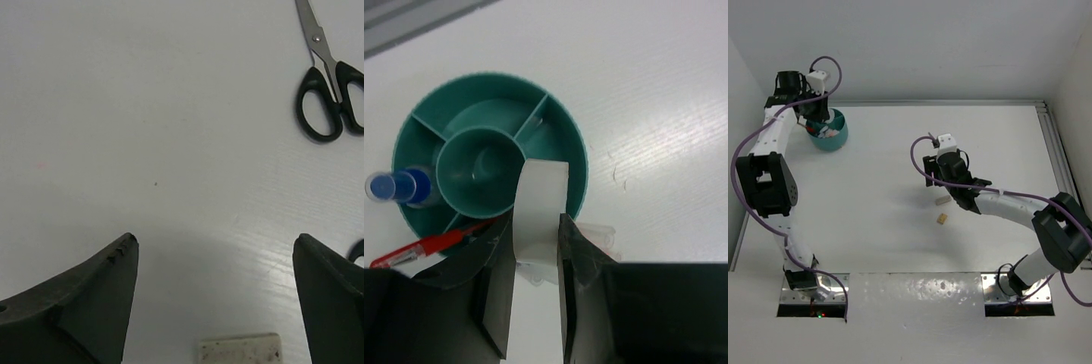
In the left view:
Q1. How far is the white eraser seen at (239, 353) from where the fingertips are in metres? No need to be exact. Number only.
A1. 0.12

